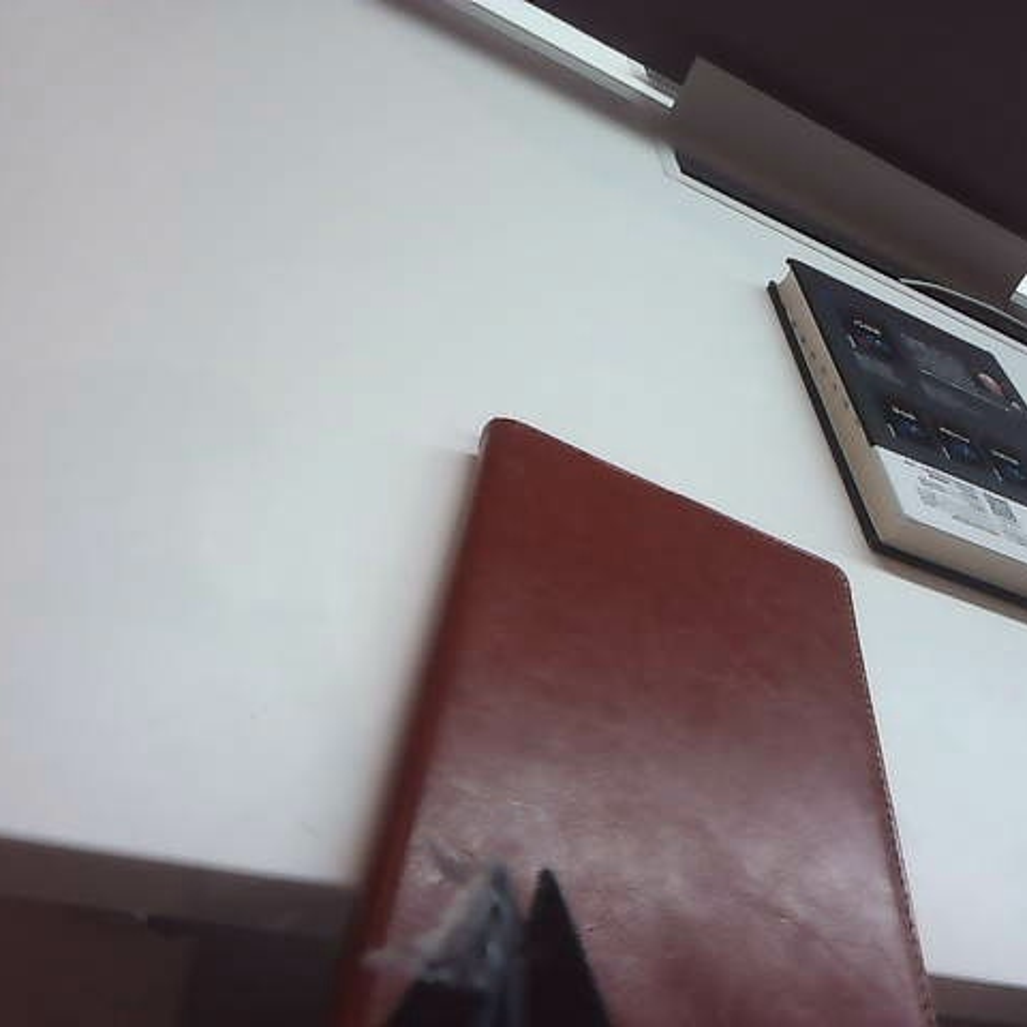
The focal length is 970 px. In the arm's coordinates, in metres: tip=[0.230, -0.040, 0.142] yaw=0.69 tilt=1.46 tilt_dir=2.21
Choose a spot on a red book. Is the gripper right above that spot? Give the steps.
Red book: pixel (647, 771)
Where the gripper would land: below the picture
Gap right in the picture ~ 0.067 m
Gap up in the picture ~ 0.113 m
Picture right, in the arm's axes = (cos(yaw), sin(yaw)) = (cos(0.69), sin(0.69)) = (0.771, 0.637)
Picture up, in the arm's axes = (-sin(yaw), cos(yaw)) = (-0.637, 0.771)
Move = gap right * picture right + gap up * picture up = 0.067 * (0.771, 0.637) + 0.113 * (-0.637, 0.771) = (-0.020, 0.130) m
Goal = tip + move = (0.230, -0.040) + (-0.020, 0.130) = (0.210, 0.090) m
Length of the move = sqrt((-0.020)**2 + 0.130**2) = 0.132 m
Lined up (within 0.02 m)? 0.132 >= 0.02, so no
